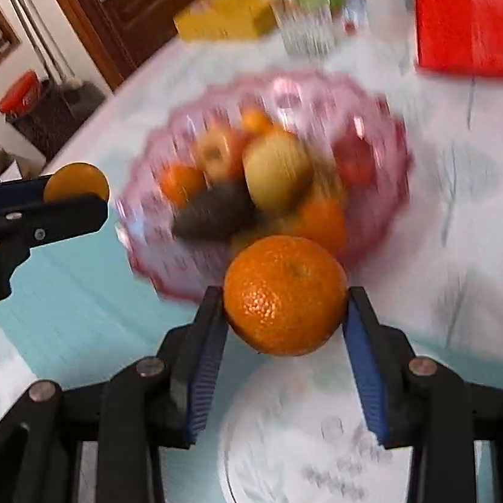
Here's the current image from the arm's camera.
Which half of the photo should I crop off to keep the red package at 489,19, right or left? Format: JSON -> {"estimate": "left"}
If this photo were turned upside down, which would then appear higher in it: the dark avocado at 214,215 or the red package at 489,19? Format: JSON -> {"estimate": "the dark avocado"}
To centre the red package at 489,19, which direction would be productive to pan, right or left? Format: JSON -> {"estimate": "right"}
